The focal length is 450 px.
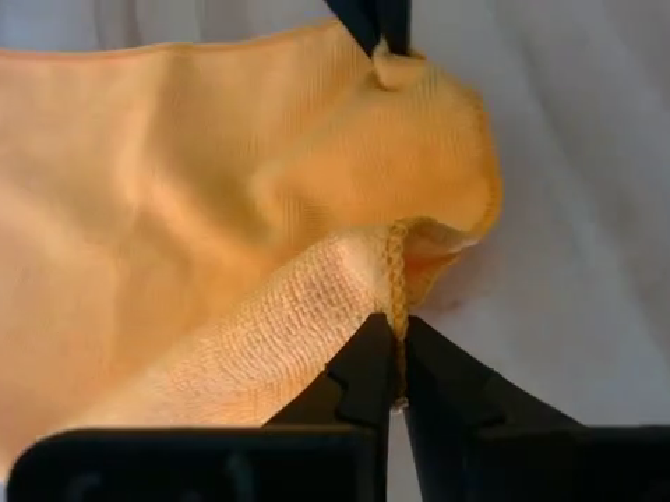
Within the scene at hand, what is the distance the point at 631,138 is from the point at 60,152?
25.5 cm

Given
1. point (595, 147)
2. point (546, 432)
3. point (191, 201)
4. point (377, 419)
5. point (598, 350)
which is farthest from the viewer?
point (191, 201)

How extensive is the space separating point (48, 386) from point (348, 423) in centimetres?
18.0

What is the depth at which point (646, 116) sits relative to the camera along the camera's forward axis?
170 millimetres

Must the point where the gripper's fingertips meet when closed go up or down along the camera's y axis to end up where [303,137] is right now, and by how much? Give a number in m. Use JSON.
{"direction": "up", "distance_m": 0.069}

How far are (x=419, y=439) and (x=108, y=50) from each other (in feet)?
0.826

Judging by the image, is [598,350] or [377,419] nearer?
[377,419]

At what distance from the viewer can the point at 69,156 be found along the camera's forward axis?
0.735 feet

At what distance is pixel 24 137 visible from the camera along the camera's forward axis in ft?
0.769

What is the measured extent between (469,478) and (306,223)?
13.3 cm

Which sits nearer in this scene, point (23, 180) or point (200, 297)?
point (200, 297)

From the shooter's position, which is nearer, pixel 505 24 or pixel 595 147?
pixel 595 147

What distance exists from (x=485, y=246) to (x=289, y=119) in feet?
0.333

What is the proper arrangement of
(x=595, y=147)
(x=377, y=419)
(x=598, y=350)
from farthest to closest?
(x=595, y=147) → (x=598, y=350) → (x=377, y=419)

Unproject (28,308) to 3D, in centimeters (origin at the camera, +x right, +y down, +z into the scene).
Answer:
(-13.4, 2.5, 20.2)

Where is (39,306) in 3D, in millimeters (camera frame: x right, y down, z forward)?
(-129, 24, 201)

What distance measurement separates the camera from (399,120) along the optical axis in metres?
0.169

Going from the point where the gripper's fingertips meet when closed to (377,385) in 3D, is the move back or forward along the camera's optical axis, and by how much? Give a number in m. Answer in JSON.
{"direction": "back", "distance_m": 0.039}

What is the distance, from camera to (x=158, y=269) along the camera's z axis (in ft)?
0.631

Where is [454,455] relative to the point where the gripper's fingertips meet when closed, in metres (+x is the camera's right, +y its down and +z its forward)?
(0.002, 0.009, -0.046)

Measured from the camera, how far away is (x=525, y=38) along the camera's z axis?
192 millimetres

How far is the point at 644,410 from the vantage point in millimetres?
140

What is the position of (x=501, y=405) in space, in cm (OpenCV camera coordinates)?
(2.4, 2.2, 6.2)

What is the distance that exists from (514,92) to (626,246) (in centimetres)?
7.6

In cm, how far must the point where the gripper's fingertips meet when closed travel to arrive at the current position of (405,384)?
1.9

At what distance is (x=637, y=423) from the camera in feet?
0.459

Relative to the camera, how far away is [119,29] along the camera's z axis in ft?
0.804
